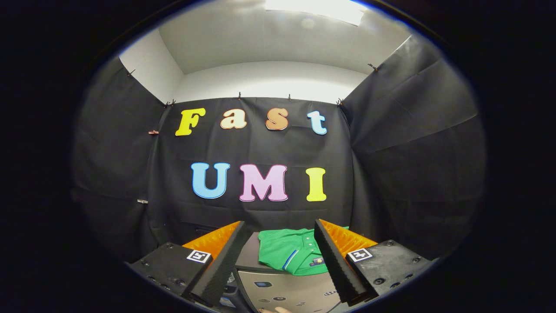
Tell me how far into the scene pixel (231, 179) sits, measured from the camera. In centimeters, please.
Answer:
approximately 100.8 cm
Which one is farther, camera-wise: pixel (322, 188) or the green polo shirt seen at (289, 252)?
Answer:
pixel (322, 188)
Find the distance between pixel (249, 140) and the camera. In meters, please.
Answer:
approximately 1.126 m
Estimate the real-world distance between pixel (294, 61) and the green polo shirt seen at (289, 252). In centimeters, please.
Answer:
approximately 284.3 cm
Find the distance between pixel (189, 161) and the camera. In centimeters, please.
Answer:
approximately 100.3 cm
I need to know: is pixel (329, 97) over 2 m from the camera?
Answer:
no
